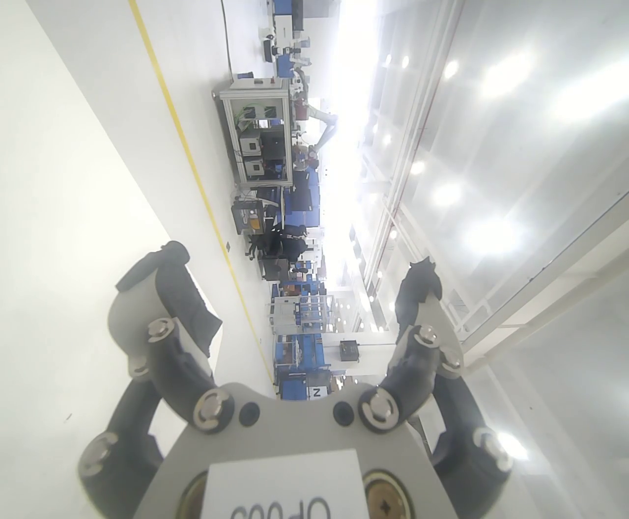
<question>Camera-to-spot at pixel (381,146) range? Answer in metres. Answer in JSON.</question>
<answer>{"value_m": 6.14}</answer>
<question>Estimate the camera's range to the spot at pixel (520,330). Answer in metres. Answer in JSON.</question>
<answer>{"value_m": 4.03}</answer>
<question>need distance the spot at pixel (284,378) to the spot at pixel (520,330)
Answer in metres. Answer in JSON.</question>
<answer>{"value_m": 5.19}</answer>
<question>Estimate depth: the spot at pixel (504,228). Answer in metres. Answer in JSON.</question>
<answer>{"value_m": 3.90}</answer>
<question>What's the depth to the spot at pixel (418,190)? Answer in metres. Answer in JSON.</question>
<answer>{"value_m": 5.58}</answer>
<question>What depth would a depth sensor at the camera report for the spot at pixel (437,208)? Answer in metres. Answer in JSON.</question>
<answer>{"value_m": 5.14}</answer>
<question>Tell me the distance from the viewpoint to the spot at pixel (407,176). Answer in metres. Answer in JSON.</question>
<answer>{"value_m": 5.77}</answer>
